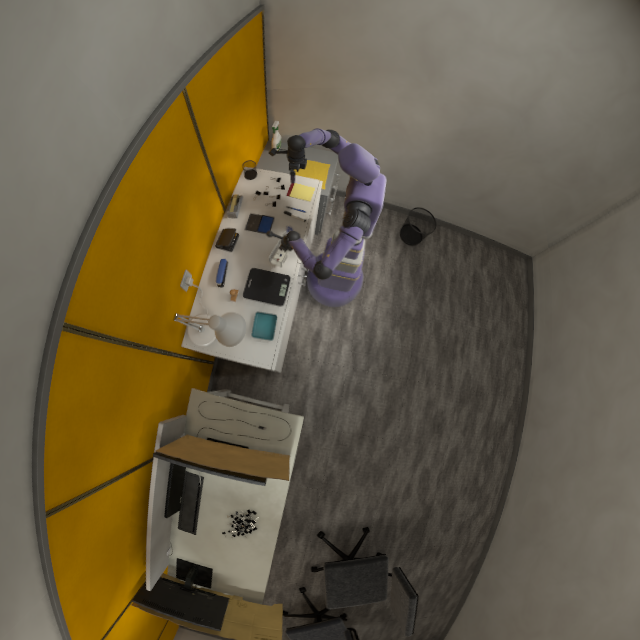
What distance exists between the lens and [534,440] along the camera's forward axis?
2.001 metres

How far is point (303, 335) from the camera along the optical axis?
2.270 metres

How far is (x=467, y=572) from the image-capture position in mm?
1940

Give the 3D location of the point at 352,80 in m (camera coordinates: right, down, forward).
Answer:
(0.191, -1.409, 1.333)

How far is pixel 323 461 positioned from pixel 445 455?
1.045 m

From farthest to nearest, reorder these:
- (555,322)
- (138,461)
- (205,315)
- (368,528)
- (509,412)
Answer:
(509,412) → (555,322) → (368,528) → (205,315) → (138,461)

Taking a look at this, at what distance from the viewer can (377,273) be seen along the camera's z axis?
2428 mm

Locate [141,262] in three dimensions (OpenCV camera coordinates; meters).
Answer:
(-0.615, -0.198, 0.878)

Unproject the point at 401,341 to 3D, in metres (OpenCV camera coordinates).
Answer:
(0.661, 0.174, 2.332)

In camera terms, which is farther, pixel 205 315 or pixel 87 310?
pixel 205 315

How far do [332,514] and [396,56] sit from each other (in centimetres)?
311.5

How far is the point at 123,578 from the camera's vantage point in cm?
79.3

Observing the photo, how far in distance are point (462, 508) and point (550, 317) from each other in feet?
6.367

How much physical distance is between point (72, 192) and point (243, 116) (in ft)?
3.912

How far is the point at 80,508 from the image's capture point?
60.2 centimetres

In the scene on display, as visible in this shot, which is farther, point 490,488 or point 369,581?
point 490,488

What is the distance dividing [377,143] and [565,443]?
2.726 meters

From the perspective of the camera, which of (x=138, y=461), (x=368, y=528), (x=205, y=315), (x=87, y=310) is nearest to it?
(x=87, y=310)

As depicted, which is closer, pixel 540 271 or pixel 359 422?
pixel 359 422

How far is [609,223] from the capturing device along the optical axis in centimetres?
149.1

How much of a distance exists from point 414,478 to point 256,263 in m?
2.048

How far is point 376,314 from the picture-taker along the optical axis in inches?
92.79

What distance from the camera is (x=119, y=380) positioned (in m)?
0.864
